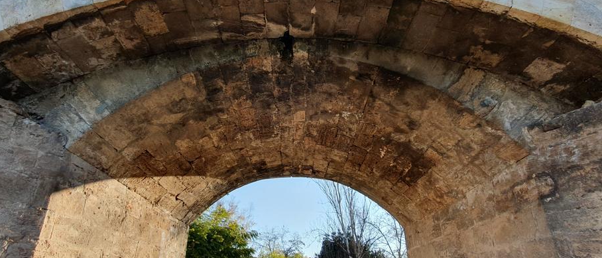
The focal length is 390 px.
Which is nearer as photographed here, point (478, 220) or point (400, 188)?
point (478, 220)

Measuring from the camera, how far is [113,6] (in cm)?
279

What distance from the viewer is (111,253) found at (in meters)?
3.82

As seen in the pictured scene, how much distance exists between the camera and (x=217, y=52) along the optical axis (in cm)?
333

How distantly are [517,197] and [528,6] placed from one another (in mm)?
1576

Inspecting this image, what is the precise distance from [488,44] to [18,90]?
376 centimetres

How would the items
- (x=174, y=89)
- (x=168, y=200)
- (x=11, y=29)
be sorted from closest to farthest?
(x=11, y=29)
(x=174, y=89)
(x=168, y=200)

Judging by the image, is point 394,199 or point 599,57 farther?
point 394,199

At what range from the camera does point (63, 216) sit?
3.09 metres

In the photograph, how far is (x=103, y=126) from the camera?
3.24 m

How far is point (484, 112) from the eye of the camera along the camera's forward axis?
3.30m

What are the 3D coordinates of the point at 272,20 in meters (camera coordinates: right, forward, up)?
(-0.22, 3.10, 0.86)

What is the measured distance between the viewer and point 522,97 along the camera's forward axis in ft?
10.8

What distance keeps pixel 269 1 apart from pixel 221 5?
1.20 ft

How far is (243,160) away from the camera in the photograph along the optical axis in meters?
5.18

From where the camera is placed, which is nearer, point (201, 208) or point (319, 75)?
point (319, 75)

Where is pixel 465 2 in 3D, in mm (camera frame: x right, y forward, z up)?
(1178, 2835, 898)

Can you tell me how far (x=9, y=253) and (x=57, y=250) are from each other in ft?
1.19

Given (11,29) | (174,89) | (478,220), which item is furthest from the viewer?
(478,220)

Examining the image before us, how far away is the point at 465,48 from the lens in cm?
316

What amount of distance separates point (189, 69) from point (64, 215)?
5.18 ft

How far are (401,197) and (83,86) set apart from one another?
13.4ft

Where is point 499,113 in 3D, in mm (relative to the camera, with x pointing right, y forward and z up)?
(1659, 3273, 129)
